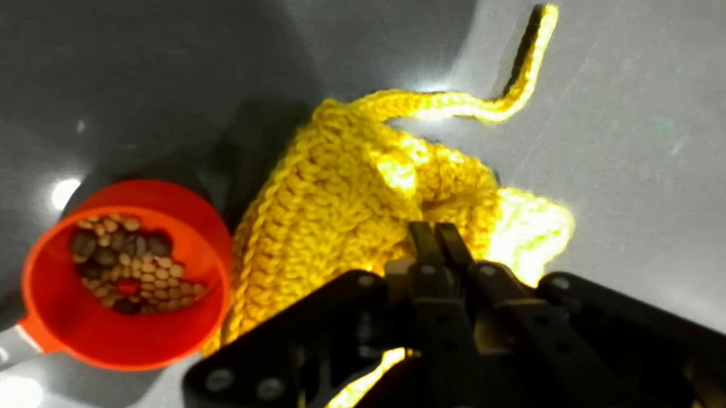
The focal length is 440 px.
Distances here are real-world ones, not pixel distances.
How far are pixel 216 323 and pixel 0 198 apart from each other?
9.0 centimetres

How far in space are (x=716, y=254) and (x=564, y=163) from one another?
0.700 ft

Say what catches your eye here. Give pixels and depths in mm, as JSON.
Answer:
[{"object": "red measuring cup", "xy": [128, 345], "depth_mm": 149}, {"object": "mitt", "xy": [321, 202], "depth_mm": 168}]

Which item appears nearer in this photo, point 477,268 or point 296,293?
point 477,268

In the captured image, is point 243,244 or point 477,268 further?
point 243,244

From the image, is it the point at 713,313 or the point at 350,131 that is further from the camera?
the point at 713,313

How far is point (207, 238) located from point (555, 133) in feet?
0.680

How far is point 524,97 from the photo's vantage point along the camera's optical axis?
22.9 cm

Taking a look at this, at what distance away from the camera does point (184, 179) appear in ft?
0.591

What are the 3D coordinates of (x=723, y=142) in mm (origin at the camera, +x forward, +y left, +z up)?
(335, -271, 46)

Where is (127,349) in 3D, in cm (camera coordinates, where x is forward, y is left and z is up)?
(14.7, 7.9, -4.9)

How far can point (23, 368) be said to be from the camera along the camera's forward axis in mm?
172

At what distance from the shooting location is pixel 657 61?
281mm

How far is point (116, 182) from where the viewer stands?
0.169 metres

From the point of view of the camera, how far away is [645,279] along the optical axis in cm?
33.8

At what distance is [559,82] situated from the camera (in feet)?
0.826

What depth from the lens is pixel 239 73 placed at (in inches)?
7.03

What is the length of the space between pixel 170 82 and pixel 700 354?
0.596 ft
